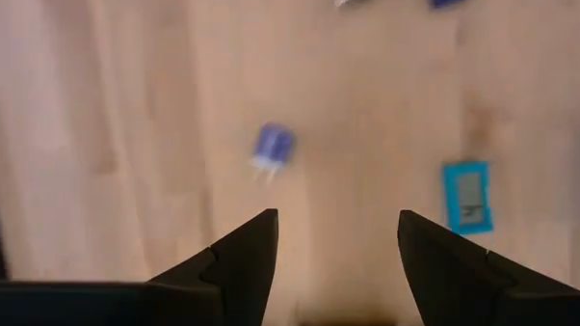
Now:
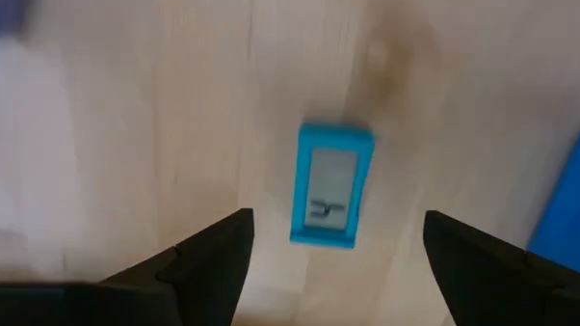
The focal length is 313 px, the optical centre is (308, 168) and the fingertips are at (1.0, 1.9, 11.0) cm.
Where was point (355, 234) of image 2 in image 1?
[491, 221]
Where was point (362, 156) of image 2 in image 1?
[483, 173]
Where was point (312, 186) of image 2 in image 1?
[460, 199]
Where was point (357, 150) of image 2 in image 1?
[478, 173]
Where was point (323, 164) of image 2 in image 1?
[463, 185]
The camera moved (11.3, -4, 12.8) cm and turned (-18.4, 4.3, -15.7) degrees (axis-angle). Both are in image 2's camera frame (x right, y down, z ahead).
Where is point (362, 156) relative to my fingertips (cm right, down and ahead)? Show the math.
Match in image 1: (483, 173)
Lens distortion: small
Corrected for the turn = (483, 173) rotated by (18.4, -4.3, 15.7) degrees = (463, 117)
Disparity in x = 463 − 362 = 101 px
Pixels from centre = 463 − 308 = 155 px
Depth = (focal length × move right − pixels from centre × move ahead) / disparity = (313 × 11.3 − 155 × 12.8) / 101 = (3536.9 − 1984) / 101 = 1552.9 / 101 = 15.4 cm
Right of the camera = (x − centre x) × depth / focal length = (362 − 308) × 15.4 / 313 = 2.7 cm
Down from the camera = (y − centre y) × depth / focal length = (156 − 168) × 15.4 / 313 = -0.6 cm
From the fingertips = (right, down, depth) − fingertips = (2.7, -0.6, 15.4) − (1.0, 1.9, 11.0) = (1.7, -2.5, 4.4) cm
Between the fingers? no
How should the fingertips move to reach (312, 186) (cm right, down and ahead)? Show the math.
Match in image 1: (460, 199)
Lens distortion: small
Corrected for the turn = (460, 199) rotated by (18.4, -4.3, 15.7) degrees = (432, 135)
Disparity in x = 432 − 312 = 120 px
Pixels from centre = 432 − 308 = 124 px
Depth = (focal length × move right − pixels from centre × move ahead) / disparity = (313 × 11.3 − 124 × 12.8) / 120 = (3536.9 − 1587.2) / 120 = 1949.7 / 120 = 16.2 cm
Right of the camera = (x − centre x) × depth / focal length = (312 − 308) × 16.2 / 313 = 0.2 cm
Down from the camera = (y − centre y) × depth / focal length = (186 − 168) × 16.2 / 313 = 0.9 cm
From the fingertips = (right, down, depth) − fingertips = (0.2, 0.9, 16.2) − (1.0, 1.9, 11.0) = (-0.8, -1.0, 5.2) cm
Between the fingers? no
